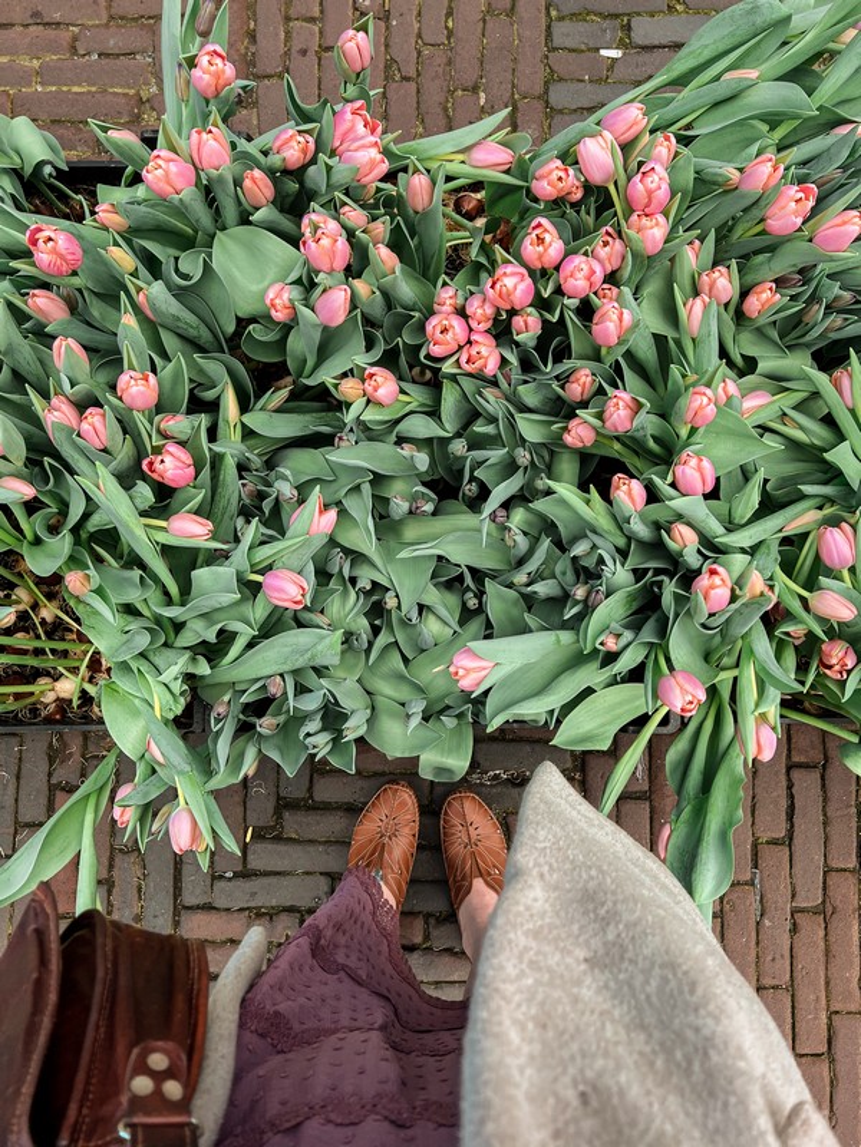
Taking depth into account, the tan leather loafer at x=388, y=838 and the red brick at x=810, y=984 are 0.6 m apart.
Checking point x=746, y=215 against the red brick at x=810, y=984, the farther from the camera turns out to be the red brick at x=810, y=984.
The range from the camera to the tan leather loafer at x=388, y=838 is 1.6 m.
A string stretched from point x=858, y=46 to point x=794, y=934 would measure 1.1 m.
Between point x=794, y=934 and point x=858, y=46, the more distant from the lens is point x=794, y=934.
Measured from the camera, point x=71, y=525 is 1.2 m away.
